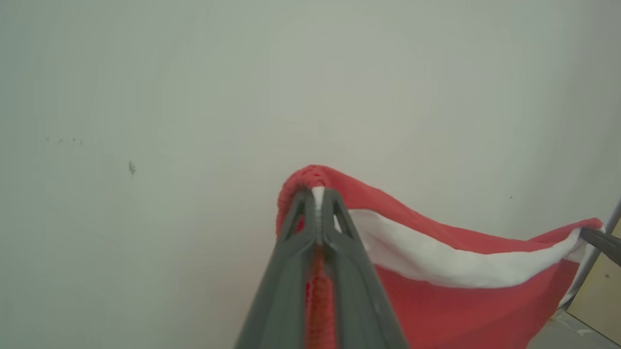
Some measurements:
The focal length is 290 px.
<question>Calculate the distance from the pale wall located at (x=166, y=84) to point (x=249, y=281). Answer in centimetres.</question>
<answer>roughly 19.4 centimetres</answer>
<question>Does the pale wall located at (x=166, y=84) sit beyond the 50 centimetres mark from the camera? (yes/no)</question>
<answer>no</answer>
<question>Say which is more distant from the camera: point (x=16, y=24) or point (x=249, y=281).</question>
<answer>point (x=249, y=281)</answer>
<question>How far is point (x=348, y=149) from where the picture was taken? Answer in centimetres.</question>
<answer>roughly 29.7 centimetres</answer>
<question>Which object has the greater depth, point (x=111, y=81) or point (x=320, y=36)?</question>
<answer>point (x=320, y=36)</answer>
